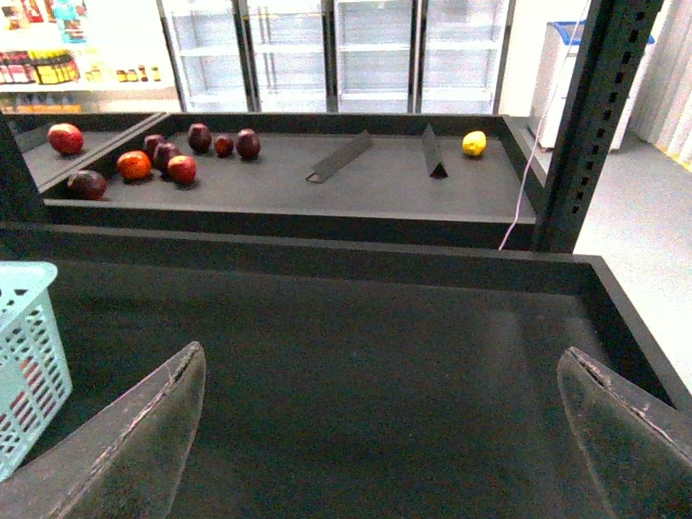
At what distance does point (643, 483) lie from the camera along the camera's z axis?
0.07m

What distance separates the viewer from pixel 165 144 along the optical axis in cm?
122.9

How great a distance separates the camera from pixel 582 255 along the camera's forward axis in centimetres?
73.0

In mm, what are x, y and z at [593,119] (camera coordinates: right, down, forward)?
(349, -205, 603)

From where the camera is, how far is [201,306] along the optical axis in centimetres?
73.7

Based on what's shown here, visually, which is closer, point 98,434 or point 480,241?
point 98,434

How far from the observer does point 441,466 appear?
491mm

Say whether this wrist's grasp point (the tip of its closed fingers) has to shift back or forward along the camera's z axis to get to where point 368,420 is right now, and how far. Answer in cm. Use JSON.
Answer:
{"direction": "forward", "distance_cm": 44.4}

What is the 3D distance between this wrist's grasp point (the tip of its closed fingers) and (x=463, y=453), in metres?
0.47

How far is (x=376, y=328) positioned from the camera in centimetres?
68.5

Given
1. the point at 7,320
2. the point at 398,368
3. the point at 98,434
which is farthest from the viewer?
the point at 398,368

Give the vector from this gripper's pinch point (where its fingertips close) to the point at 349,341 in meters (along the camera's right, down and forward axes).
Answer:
(-0.002, 0.095, 0.560)

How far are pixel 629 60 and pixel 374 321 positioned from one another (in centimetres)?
50.6

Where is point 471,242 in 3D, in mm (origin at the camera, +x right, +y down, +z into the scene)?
(243, -42, 832)

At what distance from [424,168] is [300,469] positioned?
93.3 cm

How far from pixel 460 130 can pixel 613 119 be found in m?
0.88

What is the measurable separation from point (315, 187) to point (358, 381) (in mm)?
651

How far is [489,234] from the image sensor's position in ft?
2.69

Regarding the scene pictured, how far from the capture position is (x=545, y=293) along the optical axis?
747 mm

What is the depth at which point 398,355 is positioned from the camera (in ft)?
2.08

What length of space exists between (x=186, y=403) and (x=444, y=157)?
1297 millimetres

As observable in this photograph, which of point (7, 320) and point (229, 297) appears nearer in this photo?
point (7, 320)

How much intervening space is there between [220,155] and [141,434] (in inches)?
53.97

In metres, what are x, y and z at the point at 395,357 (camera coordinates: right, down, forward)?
(0.072, 0.136, 0.631)

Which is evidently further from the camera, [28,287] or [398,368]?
[398,368]

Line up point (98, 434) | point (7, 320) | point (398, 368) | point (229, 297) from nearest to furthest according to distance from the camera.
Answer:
point (98, 434) < point (7, 320) < point (398, 368) < point (229, 297)

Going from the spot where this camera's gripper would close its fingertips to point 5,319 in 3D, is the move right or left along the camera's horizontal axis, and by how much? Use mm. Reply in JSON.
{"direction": "left", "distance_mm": 369}
